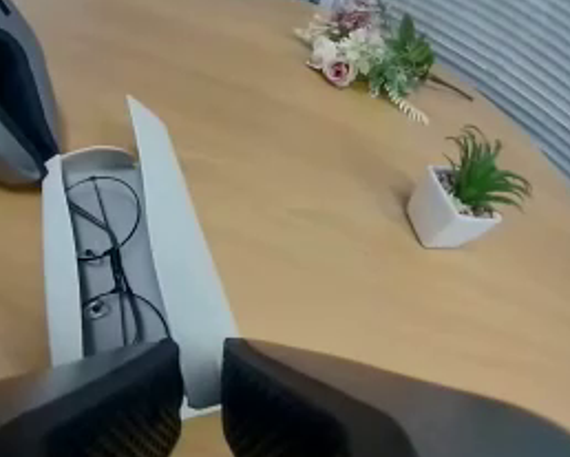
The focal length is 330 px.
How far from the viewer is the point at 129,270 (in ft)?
0.558

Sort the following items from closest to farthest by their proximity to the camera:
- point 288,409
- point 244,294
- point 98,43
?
point 288,409, point 244,294, point 98,43

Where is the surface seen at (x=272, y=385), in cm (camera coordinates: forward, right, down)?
(8.4, -0.2, 4.0)

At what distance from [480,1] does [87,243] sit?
787 millimetres

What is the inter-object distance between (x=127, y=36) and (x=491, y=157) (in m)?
0.393

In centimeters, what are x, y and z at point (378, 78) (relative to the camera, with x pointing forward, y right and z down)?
(40.5, 12.6, -18.5)

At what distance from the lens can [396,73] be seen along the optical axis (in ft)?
1.310

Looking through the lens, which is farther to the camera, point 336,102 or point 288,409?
point 336,102

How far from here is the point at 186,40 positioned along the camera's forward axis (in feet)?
1.184

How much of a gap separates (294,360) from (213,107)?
253mm

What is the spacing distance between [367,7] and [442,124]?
183mm

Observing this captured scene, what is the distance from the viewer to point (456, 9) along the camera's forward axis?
1.937ft

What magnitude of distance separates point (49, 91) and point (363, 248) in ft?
0.808

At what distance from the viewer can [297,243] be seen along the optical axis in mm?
227

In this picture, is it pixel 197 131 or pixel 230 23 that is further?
pixel 230 23

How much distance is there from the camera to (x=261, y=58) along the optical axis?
0.387 m

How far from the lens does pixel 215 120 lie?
277 mm

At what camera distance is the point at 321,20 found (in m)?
0.418

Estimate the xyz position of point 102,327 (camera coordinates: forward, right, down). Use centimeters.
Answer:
(14.9, -8.7, 5.3)

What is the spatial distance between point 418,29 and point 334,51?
1.349 ft

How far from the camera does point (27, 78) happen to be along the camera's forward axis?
0.154 metres

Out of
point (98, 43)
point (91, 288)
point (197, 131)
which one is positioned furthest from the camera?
point (98, 43)

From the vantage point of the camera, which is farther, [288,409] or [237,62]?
[237,62]
